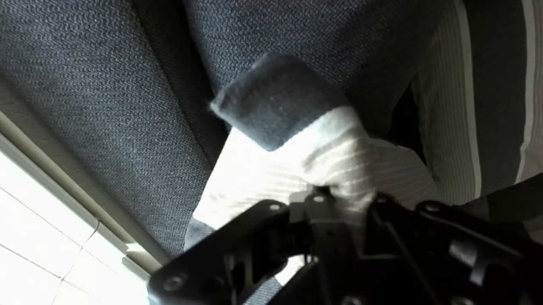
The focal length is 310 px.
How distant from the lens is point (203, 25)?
23.4 cm

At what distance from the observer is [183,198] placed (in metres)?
0.39

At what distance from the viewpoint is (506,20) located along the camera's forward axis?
0.42 metres

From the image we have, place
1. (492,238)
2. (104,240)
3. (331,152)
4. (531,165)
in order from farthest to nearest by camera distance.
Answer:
(531,165), (104,240), (331,152), (492,238)

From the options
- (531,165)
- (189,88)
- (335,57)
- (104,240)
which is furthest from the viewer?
(531,165)

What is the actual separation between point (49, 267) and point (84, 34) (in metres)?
0.27

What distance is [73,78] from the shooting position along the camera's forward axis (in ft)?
0.82

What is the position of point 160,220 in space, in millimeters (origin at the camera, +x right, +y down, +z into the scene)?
(-157, 93, 431)

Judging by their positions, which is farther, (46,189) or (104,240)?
(104,240)

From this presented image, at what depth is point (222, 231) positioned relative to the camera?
0.347 ft

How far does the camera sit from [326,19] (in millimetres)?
220

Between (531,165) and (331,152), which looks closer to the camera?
(331,152)

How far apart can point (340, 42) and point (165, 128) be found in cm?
17.5

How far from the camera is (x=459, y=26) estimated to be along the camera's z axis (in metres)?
0.44

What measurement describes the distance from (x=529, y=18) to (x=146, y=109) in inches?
19.61

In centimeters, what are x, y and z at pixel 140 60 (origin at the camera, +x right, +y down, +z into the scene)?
(-10.1, -7.1, 23.7)

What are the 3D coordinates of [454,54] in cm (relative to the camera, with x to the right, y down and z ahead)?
(26.4, -14.6, 45.6)

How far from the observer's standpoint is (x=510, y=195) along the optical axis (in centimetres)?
82.0

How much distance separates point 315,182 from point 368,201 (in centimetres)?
2.6

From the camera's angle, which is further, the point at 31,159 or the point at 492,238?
the point at 31,159

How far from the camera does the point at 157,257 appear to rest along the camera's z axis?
20.15 inches

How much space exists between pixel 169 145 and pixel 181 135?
1.8 centimetres

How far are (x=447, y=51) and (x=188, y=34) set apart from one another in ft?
1.27
